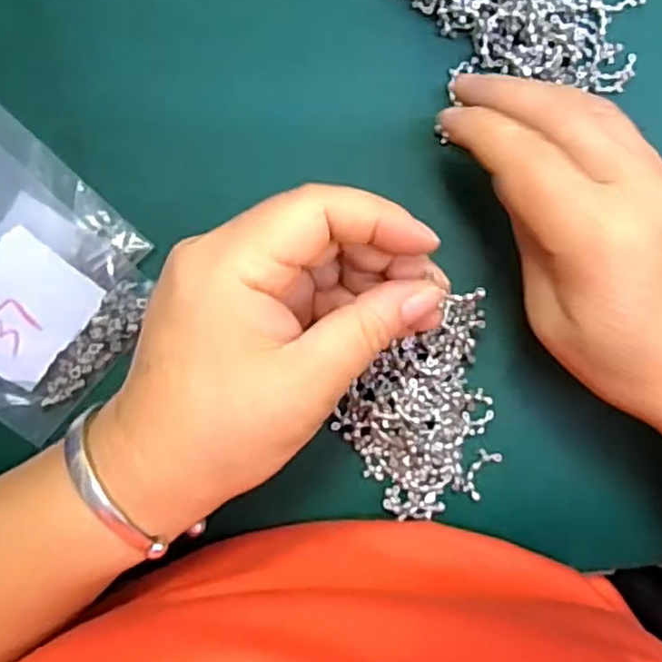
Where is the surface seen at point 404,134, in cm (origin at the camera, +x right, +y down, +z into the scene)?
(3.2, -8.4, 27.8)

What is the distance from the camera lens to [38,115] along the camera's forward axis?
0.28 m

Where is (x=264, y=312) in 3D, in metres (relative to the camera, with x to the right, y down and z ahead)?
(-0.018, -0.006, 0.200)

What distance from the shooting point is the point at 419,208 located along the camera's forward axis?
11.32 inches

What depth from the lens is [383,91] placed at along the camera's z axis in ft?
0.90

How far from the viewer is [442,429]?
28.1 cm

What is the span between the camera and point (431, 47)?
0.27m

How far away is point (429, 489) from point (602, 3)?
0.22 metres

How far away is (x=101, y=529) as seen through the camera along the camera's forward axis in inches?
8.38

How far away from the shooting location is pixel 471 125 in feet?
0.73

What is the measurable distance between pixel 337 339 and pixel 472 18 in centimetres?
14.5

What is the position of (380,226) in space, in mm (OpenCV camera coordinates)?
(16, -33, 206)

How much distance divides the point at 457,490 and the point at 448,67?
180mm

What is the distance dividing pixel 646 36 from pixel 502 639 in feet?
0.78

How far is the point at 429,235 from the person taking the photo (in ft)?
0.70

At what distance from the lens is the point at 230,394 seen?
0.647 feet
